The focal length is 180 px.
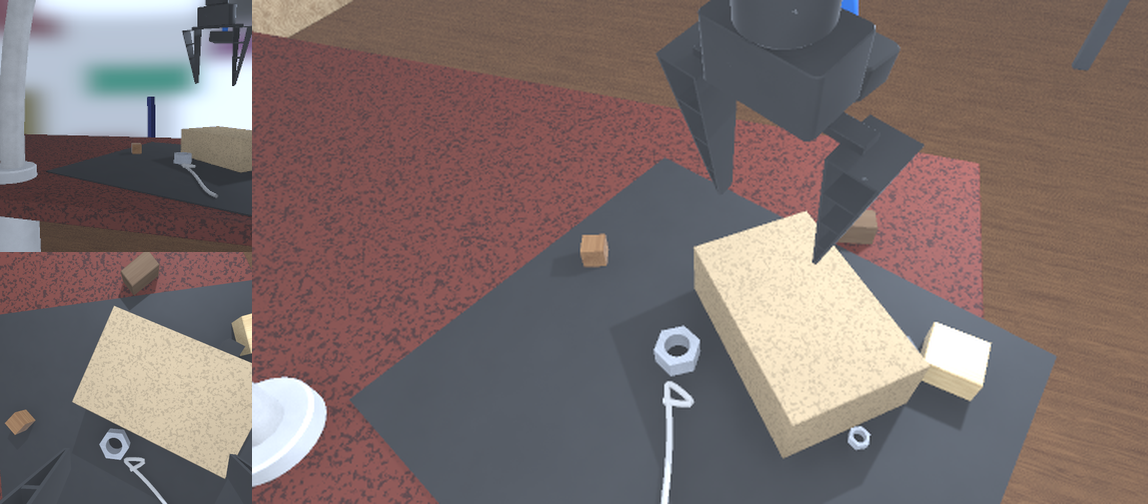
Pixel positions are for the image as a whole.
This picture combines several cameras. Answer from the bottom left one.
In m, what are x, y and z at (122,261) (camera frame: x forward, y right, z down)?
(0.279, -0.006, -0.180)

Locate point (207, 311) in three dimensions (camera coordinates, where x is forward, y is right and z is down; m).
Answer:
(0.260, 0.118, -0.097)

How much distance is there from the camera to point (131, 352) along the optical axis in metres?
0.206

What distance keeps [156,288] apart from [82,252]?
0.436 feet

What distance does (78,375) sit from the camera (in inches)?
11.25

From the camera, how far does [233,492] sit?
0.256 metres

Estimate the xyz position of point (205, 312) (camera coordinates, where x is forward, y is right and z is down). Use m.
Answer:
(0.261, 0.115, -0.095)

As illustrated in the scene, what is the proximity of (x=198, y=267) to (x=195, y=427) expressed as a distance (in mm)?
228

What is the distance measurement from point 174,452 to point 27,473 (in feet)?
0.840

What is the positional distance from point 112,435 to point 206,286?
256mm

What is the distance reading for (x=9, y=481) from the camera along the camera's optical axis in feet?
0.990

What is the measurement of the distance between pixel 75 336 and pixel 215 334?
21.2 centimetres

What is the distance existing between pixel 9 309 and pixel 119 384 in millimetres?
248

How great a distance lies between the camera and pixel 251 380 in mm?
190

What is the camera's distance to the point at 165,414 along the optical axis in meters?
0.201

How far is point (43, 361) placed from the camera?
0.293 m

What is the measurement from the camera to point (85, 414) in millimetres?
284

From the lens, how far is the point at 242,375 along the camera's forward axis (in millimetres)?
191
